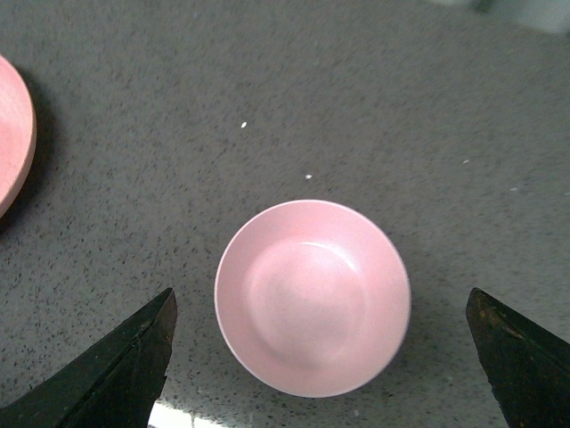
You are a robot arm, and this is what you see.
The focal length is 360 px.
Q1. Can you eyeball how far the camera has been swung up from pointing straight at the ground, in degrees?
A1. 23 degrees

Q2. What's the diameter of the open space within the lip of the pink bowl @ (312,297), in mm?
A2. 116 millimetres

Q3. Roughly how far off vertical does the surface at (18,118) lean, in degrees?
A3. 47 degrees

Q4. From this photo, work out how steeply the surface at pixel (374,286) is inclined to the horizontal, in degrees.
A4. 64 degrees

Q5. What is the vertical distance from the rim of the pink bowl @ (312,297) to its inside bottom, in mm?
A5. 41 millimetres

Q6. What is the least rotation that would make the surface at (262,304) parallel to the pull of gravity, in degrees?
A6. 82 degrees

